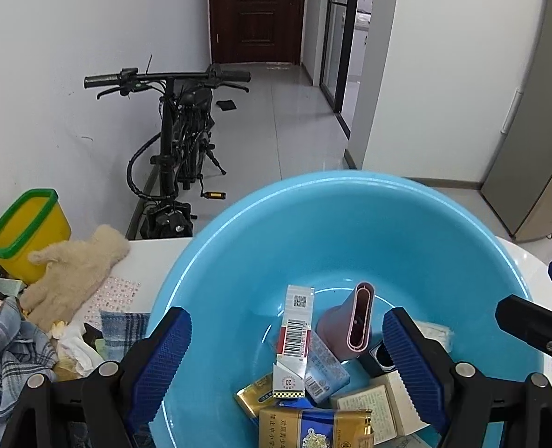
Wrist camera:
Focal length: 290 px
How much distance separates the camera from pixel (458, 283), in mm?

228

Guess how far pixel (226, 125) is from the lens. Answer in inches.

86.6

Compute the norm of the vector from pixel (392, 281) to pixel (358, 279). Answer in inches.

1.4

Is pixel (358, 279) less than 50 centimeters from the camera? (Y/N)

Y.

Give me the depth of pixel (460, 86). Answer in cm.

117.7

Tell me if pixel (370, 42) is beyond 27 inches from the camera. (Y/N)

Y.

